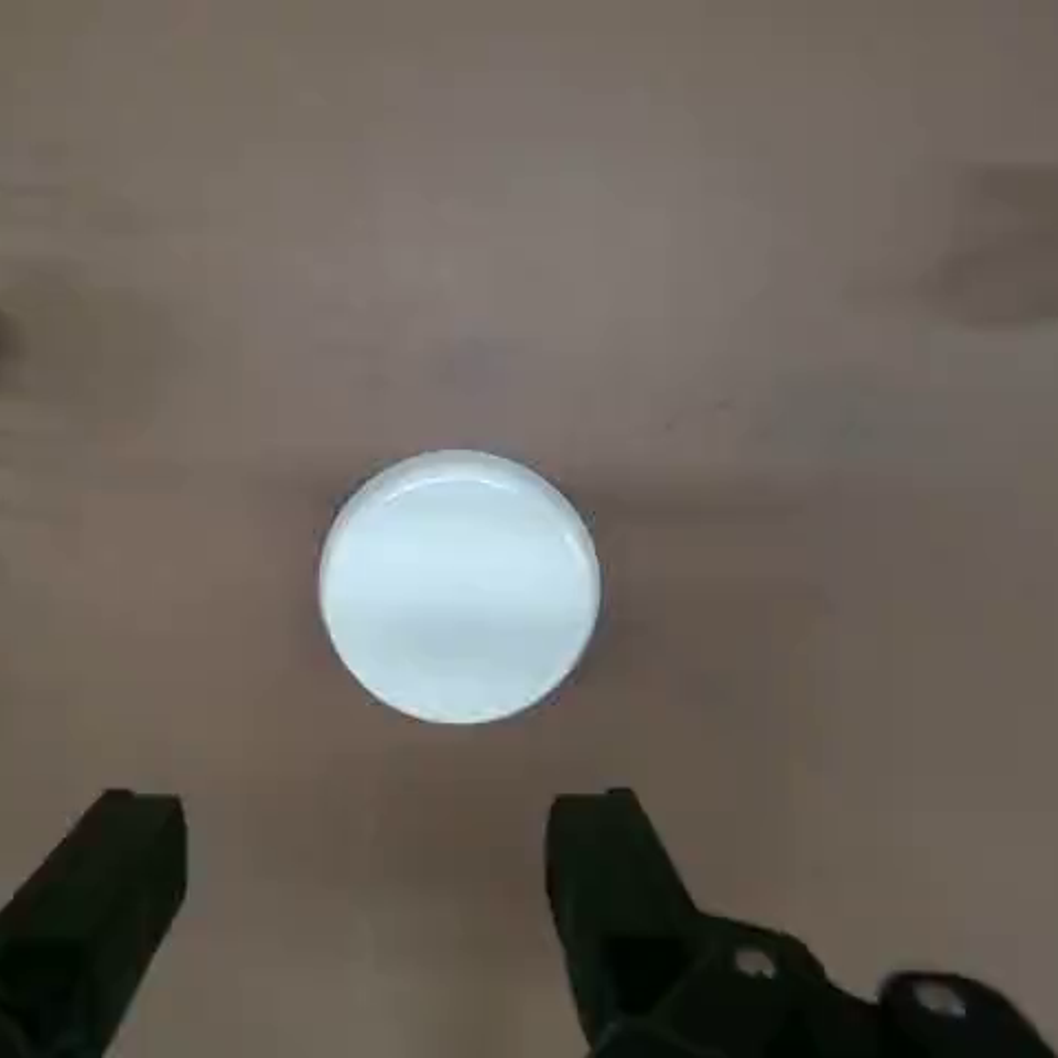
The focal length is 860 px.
Determine whether the white plate is narrower than 10 centimeters. Reply YES or NO.
Answer:
NO
please estimate depth for the white plate
Use cm.
Answer:
Approximately 52.8 centimeters
